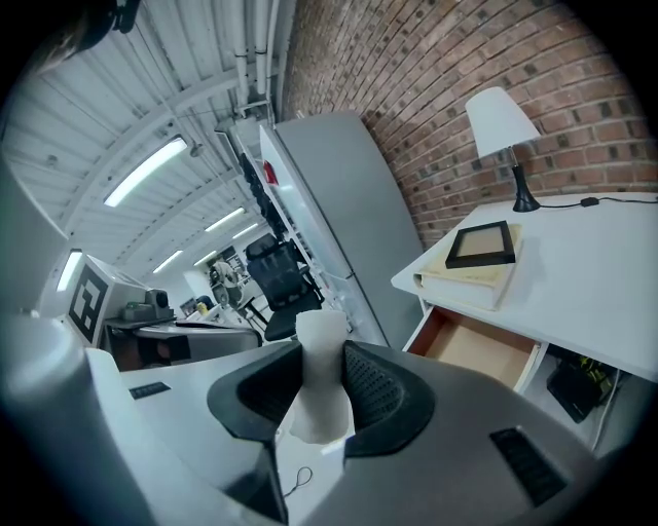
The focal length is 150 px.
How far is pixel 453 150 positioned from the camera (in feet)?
1.55

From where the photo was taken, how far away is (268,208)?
3.745ft

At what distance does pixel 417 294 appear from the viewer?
308 millimetres

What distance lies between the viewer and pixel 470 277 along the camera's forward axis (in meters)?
0.18

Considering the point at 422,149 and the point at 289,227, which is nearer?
the point at 422,149

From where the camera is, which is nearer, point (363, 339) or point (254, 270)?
point (363, 339)

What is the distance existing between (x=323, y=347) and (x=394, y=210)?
2.907 ft

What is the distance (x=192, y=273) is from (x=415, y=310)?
5.25 meters

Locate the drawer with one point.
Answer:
(481, 351)

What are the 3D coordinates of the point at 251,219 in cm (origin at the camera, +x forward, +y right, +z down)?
(398.5, -207.8, -124.1)

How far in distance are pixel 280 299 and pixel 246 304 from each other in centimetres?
41.1

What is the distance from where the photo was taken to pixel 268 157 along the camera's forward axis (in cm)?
72.2

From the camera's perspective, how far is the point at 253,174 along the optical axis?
1.14 meters

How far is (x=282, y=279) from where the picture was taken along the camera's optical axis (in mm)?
1496

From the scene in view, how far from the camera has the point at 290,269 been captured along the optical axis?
149.6cm

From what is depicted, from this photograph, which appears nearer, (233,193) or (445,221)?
(445,221)

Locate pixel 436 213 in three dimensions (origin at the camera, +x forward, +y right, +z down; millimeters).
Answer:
(740, 613, -284)

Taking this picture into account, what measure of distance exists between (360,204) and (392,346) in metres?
0.88
